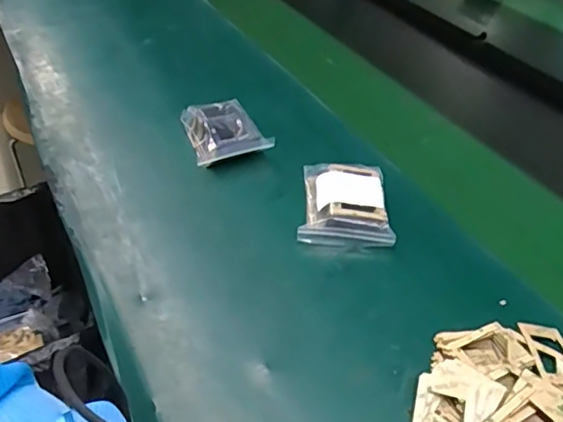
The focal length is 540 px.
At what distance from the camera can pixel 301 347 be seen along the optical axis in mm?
426

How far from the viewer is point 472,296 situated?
47.8 centimetres

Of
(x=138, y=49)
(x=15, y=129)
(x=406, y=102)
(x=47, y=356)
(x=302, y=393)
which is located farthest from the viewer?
(x=15, y=129)

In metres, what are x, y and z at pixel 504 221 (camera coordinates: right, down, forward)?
(0.265, 0.013, 0.657)

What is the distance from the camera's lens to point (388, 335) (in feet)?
1.463

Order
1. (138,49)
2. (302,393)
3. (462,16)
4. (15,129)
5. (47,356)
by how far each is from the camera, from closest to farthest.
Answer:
1. (302,393)
2. (47,356)
3. (138,49)
4. (462,16)
5. (15,129)

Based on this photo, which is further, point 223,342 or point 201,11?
point 201,11

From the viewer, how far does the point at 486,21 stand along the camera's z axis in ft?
3.420

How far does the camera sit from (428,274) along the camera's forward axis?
0.497 m

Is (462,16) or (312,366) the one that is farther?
(462,16)

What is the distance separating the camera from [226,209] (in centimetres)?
54.9

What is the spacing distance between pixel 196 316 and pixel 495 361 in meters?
0.239

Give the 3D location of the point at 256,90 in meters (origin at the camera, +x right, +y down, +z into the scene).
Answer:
(-0.036, -0.168, 0.747)

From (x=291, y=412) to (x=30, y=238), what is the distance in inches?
22.72

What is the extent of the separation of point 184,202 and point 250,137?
0.106 meters

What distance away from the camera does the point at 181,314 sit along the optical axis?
1.497 feet

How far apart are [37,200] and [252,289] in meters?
0.462

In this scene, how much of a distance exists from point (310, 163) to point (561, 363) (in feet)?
0.982

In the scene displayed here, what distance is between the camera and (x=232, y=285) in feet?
1.556

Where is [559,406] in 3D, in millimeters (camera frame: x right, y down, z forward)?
(194, 137, 388)

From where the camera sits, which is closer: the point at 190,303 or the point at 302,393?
the point at 302,393

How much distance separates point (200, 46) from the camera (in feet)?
2.770

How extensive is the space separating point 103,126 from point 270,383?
0.397 meters
